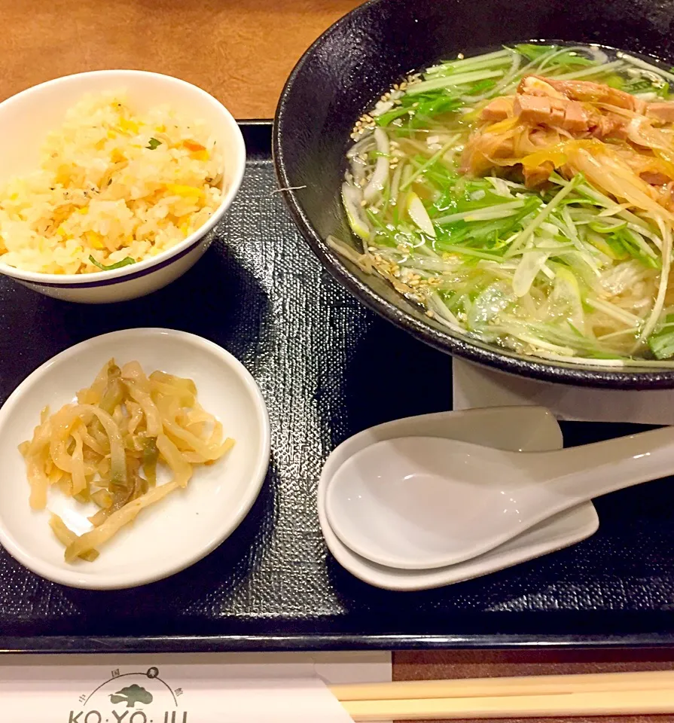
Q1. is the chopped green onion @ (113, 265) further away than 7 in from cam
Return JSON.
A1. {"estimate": true}

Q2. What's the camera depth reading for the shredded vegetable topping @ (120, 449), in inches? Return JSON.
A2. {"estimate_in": 13.8}

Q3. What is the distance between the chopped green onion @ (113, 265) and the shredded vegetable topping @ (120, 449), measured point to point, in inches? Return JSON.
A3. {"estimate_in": 3.3}

